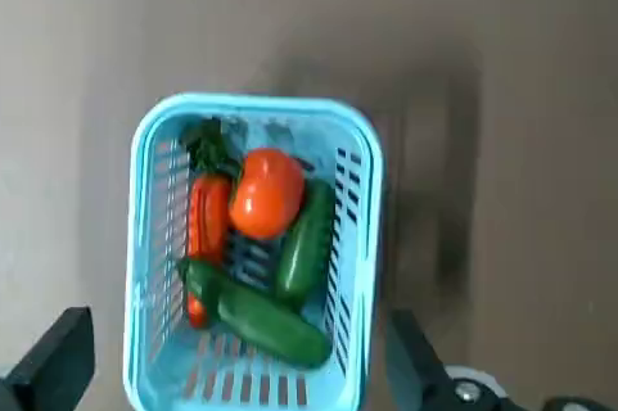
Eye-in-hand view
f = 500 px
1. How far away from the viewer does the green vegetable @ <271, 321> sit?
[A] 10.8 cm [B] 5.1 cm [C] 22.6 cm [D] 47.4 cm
[D]
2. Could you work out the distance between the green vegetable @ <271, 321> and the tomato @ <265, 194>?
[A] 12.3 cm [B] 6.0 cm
[A]
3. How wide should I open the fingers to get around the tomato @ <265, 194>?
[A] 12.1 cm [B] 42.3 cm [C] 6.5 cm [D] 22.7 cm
[C]
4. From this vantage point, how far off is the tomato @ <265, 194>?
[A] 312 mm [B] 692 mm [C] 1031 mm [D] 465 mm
[D]
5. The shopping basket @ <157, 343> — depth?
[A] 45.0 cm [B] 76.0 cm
[A]
